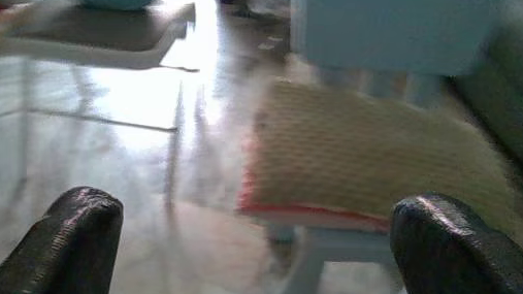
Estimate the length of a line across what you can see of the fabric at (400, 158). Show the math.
Actual span ≈ 41.3 cm
Opposite edges: (252, 147), (502, 166)
Apparent span = √((502 - 252)² + (166 - 147)²) = 251 px
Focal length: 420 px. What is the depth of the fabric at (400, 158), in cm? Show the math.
Distance from the camera = focal length × actual span / apparent span = 420 × 41.3 / 251 = 69.1 cm
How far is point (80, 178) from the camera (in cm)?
116.0
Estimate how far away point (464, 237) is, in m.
0.076
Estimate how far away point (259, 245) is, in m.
1.035
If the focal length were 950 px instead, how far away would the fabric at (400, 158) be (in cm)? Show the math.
Distance from the camera = focal length × actual span / apparent span = 950 × 41.3 / 251 = 156.3 cm
